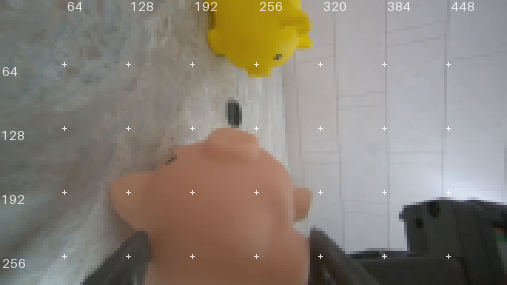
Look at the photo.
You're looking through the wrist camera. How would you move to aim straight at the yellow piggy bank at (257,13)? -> right 2.9 cm, then up 8.7 cm
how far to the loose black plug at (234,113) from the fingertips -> 19.9 cm
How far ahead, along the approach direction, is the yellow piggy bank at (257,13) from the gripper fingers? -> 17.0 cm
